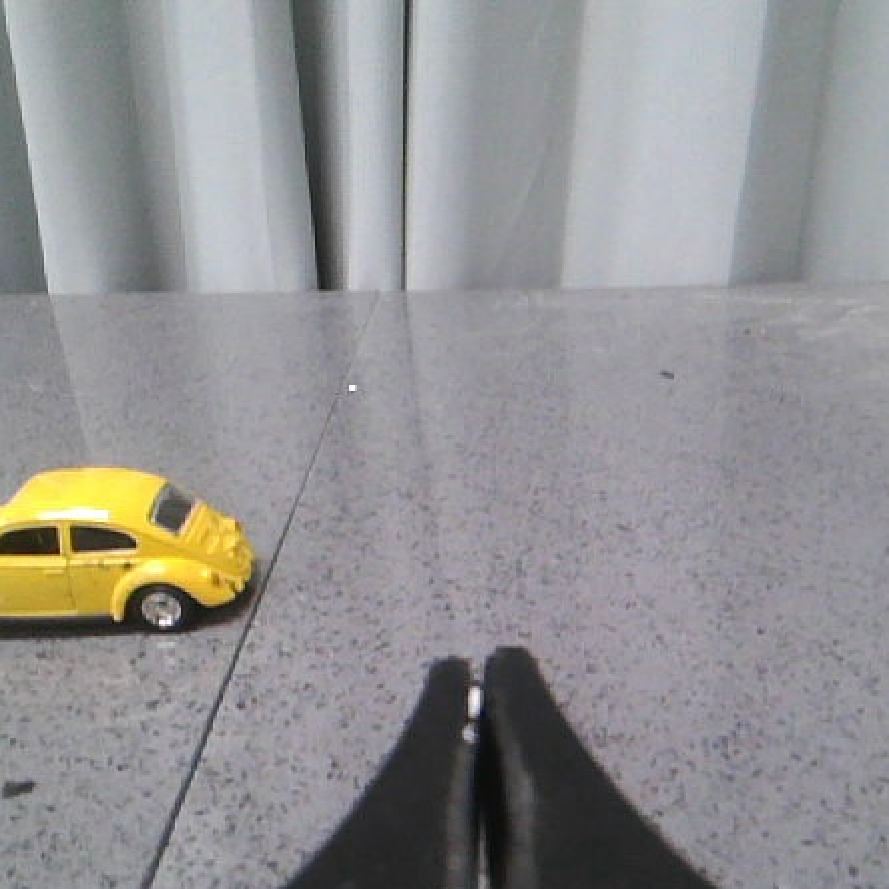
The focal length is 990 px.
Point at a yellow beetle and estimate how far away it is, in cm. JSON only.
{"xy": [115, 542], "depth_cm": 29.3}
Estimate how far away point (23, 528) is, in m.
0.29
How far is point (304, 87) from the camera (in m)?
0.65
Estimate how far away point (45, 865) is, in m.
0.22
